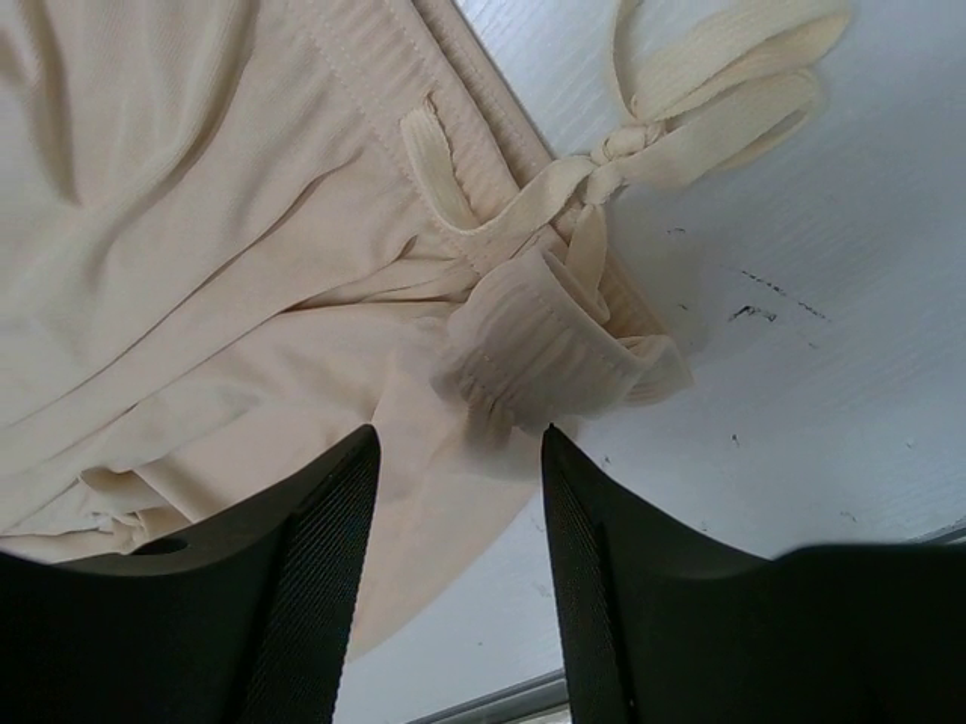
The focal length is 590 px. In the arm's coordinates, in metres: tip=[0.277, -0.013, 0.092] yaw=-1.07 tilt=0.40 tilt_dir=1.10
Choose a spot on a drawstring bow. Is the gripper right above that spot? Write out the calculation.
Drawstring bow: at (710, 98)
Spot straight below the gripper: (474, 400)
Offset right in the picture ≈ 0.054 m
Offset up in the picture ≈ 0.071 m
Picture right, in the arm's axes = (cos(yaw), sin(yaw)) = (cos(-1.07), sin(-1.07)) = (0.480, -0.877)
Picture up, in the arm's axes = (-sin(yaw), cos(yaw)) = (0.877, 0.480)
Move = offset right · picture right + offset up · picture up = 0.054 · (0.480, -0.877) + 0.071 · (0.877, 0.480) = (0.088, -0.013) m
Target = tip + move = (0.277, -0.013) + (0.088, -0.013) = (0.365, -0.026) m
Distance to move = √(0.088² + (-0.013)²) = 0.089 m
Lined up (within 0.02 m)? 0.089 ≥ 0.02, so no
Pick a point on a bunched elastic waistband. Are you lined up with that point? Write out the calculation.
Bunched elastic waistband: at (544, 355)
Spot straight below the gripper: (474, 400)
Offset right in the picture ≈ 0.019 m
Offset up in the picture ≈ 0.017 m
Picture right, in the arm's axes = (cos(yaw), sin(yaw)) = (cos(-1.07), sin(-1.07)) = (0.480, -0.877)
Picture up, in the arm's axes = (-sin(yaw), cos(yaw)) = (0.877, 0.480)
Move = offset right · picture right + offset up · picture up = 0.019 · (0.480, -0.877) + 0.017 · (0.877, 0.480) = (0.024, -0.009) m
Target = tip + move = (0.277, -0.013) + (0.024, -0.009) = (0.301, -0.022) m
Distance to move = √(0.024² + (-0.009)²) = 0.026 m
Lined up (within 0.02 m)? 0.026 ≥ 0.02, so no
